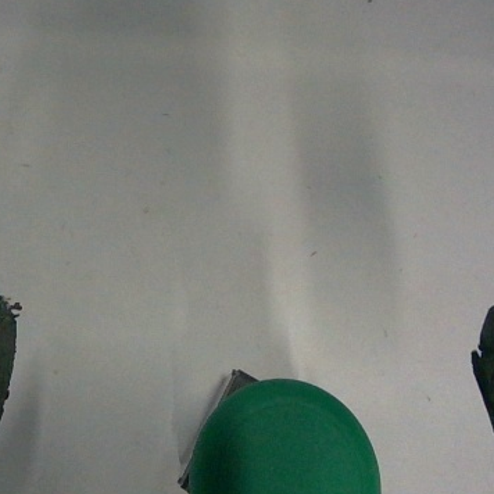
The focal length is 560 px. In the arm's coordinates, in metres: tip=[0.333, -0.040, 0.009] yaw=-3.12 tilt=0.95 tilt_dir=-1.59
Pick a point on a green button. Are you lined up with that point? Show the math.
Green button: at (286, 453)
Spot straight below the gripper: (204, 374)
Error right in the picture ≈ 0.010 m
Error up in the picture ≈ -0.022 m
Picture right, in the arm's axes = (cos(yaw), sin(yaw)) = (cos(-3.12), sin(-3.12)) = (-1.000, -0.022)
Picture up, in the arm's axes = (-sin(yaw), cos(yaw)) = (0.022, -1.000)
Move = error right × picture right + error up × picture up = 0.010 × (-1.000, -0.022) + (-0.022) × (0.022, -1.000) = (-0.010, 0.022) m
Goal = tip + move = (0.333, -0.040) + (-0.010, 0.022) = (0.323, -0.018) m
Length of the move = √((-0.010)² + 0.022²) = 0.024 m
Lined up (within 0.02 m)? 0.024 ≥ 0.02, so no
